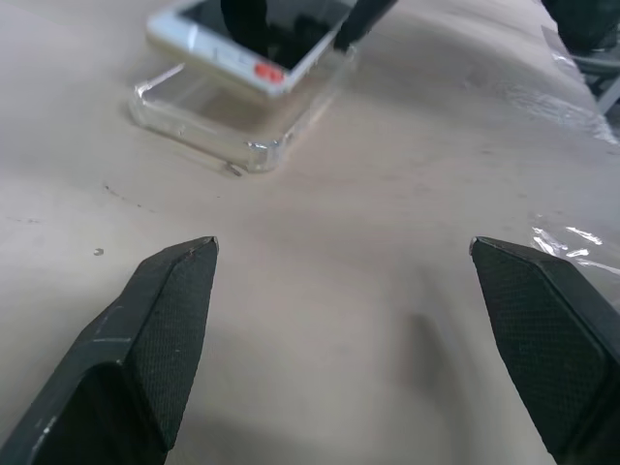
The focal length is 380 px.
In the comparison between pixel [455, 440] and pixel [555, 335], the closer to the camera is pixel [555, 335].
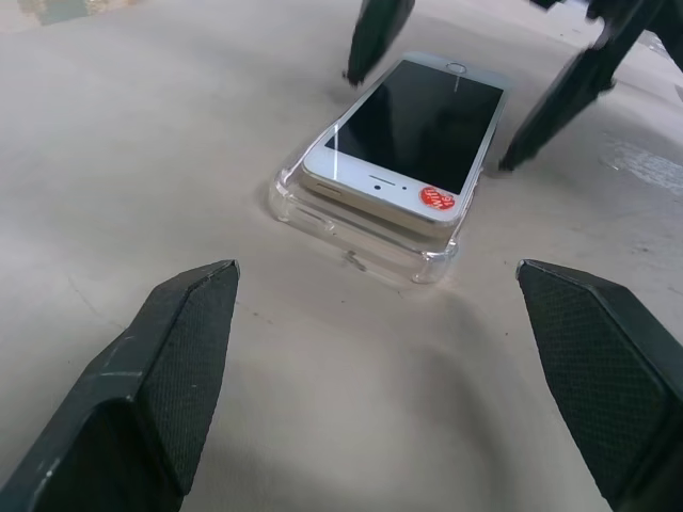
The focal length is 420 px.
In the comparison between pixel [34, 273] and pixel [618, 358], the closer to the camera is pixel [618, 358].
